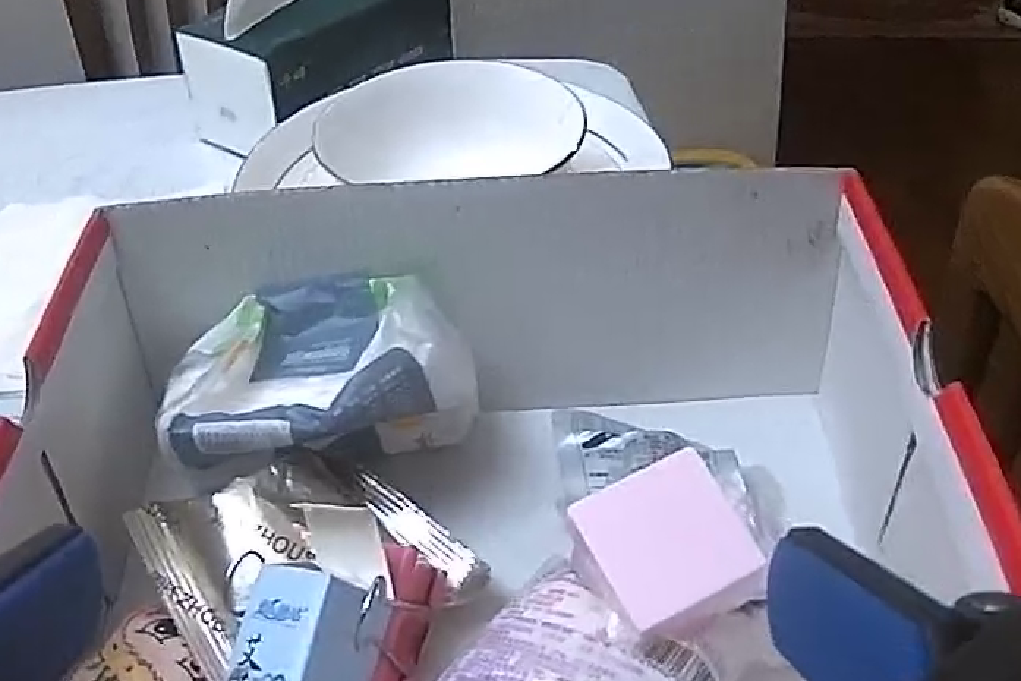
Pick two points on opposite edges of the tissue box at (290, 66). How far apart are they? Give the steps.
Actual size ≈ 16.2 cm
Edges: (189, 95), (450, 22)
Size in pixels = √((450 − 189)² + (95 − 22)²) = 271 px
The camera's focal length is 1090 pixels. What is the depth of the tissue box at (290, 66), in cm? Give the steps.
Depth = focal length × actual size / size in pixels = 1090 × 16.2 / 271 = 65.2 cm
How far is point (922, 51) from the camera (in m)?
2.35
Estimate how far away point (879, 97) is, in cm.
219.3
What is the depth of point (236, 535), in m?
0.34
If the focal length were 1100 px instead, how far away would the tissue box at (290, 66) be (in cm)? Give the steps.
Depth = focal length × actual size / size in pixels = 1100 × 16.2 / 271 = 65.8 cm
